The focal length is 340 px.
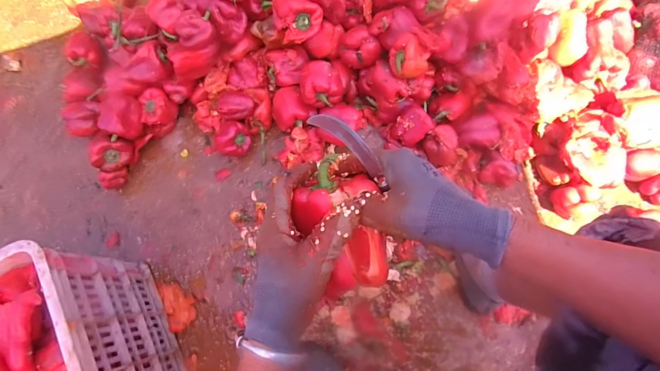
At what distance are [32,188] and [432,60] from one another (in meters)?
1.00

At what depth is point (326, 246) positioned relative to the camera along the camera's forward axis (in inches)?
11.16

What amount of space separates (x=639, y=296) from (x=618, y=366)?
10.8 cm

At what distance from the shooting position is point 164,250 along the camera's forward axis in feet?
2.54

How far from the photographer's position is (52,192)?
32.32 inches

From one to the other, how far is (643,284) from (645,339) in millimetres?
37

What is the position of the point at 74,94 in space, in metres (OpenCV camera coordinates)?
(-0.625, -0.223, 0.835)

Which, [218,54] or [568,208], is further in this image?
[218,54]

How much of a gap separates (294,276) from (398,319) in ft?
1.55

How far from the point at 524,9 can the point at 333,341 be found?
2.657 feet

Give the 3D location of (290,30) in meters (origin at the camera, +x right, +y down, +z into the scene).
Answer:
(-0.080, -0.314, 0.690)

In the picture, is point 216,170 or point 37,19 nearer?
point 216,170

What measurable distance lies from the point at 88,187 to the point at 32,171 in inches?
6.13

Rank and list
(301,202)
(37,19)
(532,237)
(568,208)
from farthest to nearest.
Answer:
(37,19) > (568,208) > (301,202) > (532,237)

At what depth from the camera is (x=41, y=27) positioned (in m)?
0.97

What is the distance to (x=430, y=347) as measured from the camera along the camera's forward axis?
2.330 ft

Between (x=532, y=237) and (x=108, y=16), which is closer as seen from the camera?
(x=532, y=237)

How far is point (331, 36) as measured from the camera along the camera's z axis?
2.531 feet

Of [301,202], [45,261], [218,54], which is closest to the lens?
[301,202]

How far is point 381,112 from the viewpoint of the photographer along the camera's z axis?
79.0cm

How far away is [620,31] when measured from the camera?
769mm

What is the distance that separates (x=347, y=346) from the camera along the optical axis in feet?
2.29

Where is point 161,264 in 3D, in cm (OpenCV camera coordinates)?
(-37.9, 17.6, 76.6)
